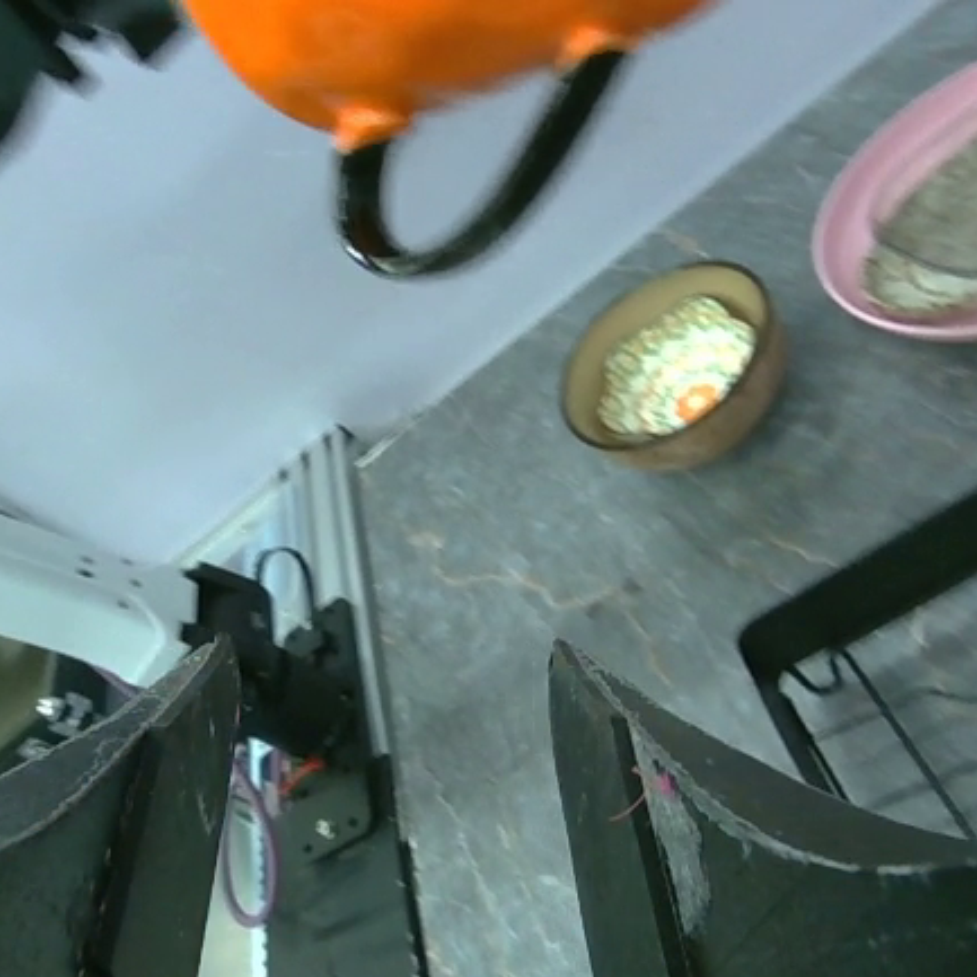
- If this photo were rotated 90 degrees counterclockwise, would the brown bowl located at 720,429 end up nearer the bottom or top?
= top
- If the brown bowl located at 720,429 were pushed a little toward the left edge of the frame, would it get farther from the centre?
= no
